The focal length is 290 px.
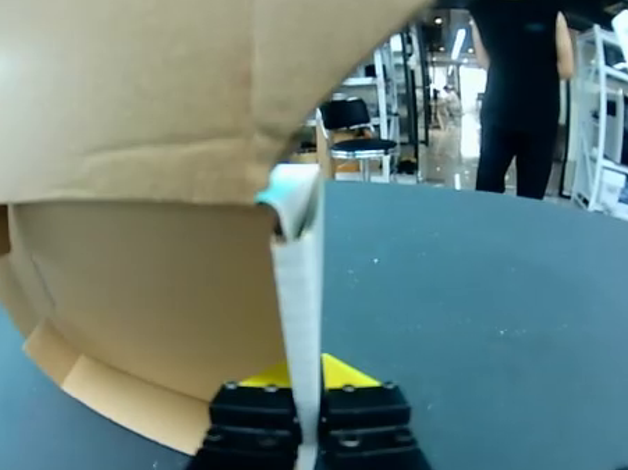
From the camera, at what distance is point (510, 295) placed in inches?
8.56

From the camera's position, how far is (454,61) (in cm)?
349.0

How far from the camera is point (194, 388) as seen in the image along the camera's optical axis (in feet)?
0.452

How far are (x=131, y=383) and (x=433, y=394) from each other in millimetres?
199

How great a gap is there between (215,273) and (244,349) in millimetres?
38

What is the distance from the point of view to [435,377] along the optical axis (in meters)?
0.164

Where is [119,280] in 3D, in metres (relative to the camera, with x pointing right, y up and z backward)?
(-0.084, -0.019, -0.105)

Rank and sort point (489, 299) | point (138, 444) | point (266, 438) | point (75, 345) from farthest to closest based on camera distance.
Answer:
point (489, 299) → point (75, 345) → point (138, 444) → point (266, 438)

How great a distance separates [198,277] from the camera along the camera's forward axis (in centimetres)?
9.6

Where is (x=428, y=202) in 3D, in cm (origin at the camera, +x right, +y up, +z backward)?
(17.8, 5.2, -43.0)

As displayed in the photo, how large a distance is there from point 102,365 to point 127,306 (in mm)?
101

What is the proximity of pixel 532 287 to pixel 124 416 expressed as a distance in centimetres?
35.4

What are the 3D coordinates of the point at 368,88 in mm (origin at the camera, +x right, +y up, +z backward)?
(487, 1307, -2332)

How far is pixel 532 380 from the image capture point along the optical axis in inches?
5.44

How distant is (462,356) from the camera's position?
0.174 meters

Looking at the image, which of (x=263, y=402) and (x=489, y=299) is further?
(x=489, y=299)

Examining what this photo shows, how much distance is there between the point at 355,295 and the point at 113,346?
197mm

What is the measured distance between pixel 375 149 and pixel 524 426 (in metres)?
1.428

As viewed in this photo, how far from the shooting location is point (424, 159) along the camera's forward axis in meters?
2.830

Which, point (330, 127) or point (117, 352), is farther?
point (330, 127)

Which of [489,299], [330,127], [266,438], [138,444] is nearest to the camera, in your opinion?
[266,438]

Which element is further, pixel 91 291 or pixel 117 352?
pixel 117 352

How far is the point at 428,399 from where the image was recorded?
0.491ft
